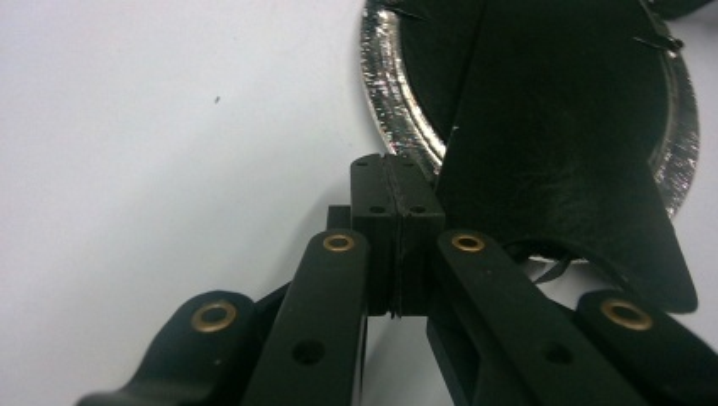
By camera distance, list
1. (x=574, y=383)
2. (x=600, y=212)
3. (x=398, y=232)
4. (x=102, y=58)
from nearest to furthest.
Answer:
(x=574, y=383)
(x=398, y=232)
(x=600, y=212)
(x=102, y=58)

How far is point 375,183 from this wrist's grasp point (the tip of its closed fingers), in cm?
1.3

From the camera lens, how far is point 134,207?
0.108m

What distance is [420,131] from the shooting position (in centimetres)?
11.6

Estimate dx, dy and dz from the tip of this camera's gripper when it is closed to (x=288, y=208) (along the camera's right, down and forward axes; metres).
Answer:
(-0.026, 0.006, 0.004)

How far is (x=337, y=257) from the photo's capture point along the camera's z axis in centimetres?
7.1

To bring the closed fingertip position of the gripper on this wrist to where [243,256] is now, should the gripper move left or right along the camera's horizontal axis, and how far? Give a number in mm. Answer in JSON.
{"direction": "left", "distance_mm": 38}

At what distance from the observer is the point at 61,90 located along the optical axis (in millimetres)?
123

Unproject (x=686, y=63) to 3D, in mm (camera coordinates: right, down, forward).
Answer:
(140, -60, 156)

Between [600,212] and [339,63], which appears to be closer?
[600,212]

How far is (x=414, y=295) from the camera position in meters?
0.084

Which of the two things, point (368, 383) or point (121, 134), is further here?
point (121, 134)

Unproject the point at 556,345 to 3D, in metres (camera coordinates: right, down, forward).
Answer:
(0.027, 0.020, 0.051)

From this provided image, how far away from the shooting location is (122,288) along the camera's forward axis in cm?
9.7

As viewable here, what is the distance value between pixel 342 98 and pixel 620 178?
0.094 meters

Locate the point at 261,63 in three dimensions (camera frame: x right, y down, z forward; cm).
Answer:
(-3.6, -5.2, 13.7)

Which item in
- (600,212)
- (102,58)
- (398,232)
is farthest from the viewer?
(102,58)

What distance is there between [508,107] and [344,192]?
0.063 metres

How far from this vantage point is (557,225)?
10.3 cm

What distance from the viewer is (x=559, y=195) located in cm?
10.8

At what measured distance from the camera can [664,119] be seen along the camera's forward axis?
0.128 metres

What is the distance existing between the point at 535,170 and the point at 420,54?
0.190 ft

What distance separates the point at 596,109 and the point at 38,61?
0.196 m

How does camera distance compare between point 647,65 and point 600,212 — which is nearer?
point 600,212

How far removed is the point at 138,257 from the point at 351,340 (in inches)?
3.08

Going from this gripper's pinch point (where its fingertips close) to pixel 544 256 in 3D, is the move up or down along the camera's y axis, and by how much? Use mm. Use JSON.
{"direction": "down", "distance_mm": 19}

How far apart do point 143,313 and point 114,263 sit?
1.7 centimetres
